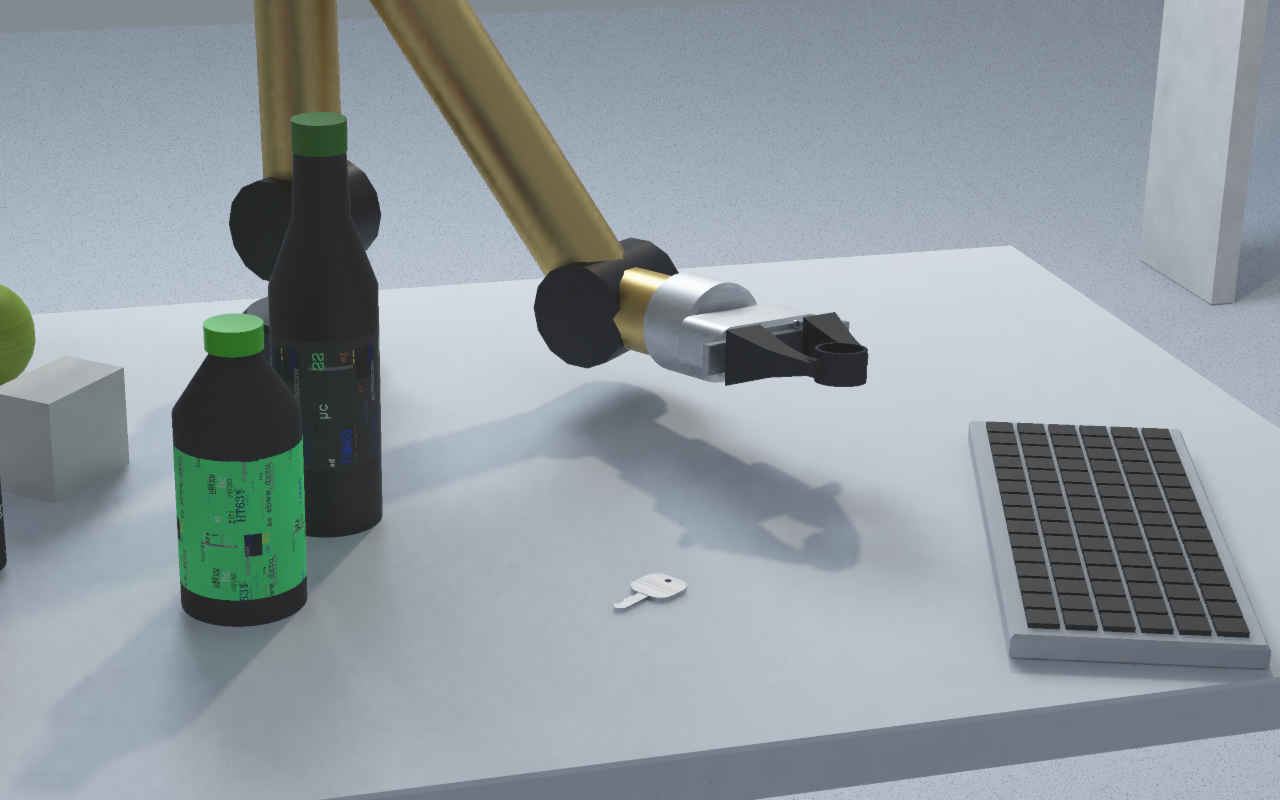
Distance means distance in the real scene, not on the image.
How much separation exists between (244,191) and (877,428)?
43.2 centimetres

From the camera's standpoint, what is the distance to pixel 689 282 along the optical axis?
1.469 meters

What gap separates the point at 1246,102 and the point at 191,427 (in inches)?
112.99

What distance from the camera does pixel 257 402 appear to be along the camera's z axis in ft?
3.953

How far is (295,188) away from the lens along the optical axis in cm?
129.3

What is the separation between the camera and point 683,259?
4.068m

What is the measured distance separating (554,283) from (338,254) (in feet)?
0.831

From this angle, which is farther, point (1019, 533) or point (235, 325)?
point (1019, 533)

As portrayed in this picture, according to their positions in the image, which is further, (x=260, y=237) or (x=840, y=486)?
(x=260, y=237)

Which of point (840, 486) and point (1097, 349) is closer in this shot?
point (840, 486)

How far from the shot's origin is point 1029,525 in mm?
1336

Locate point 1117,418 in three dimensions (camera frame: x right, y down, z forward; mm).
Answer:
(305, 12, 1541)

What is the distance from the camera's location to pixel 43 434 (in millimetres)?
1365

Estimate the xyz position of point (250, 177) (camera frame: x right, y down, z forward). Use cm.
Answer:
(-72.4, -41.4, 448.7)

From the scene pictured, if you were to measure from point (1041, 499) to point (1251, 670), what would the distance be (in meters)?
0.193

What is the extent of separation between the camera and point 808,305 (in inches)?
68.55

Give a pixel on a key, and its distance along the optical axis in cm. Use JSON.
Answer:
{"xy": [653, 590], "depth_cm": 128.0}

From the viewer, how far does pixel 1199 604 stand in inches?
49.02
